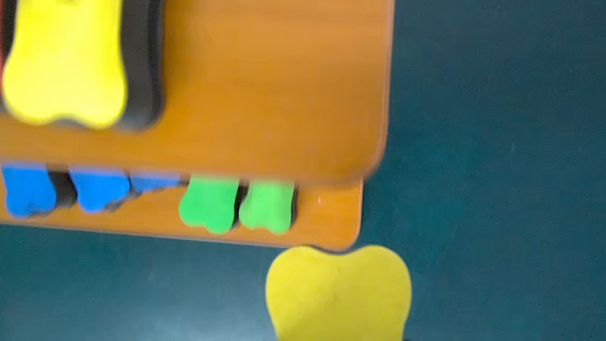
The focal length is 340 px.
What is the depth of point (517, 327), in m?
0.25
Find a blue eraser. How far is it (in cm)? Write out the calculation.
Pixel: (103, 187)
Opposite edges: (76, 190), (131, 192)
Size in pixels = √((131 - 76)² + (192 - 190)²) = 55 px
Physical size ≈ 3.8 cm
Distance = focal length · physical size / size in pixels = 340 · 3.8 / 55 = 23.5 cm
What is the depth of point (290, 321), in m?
0.08
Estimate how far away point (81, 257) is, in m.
0.27
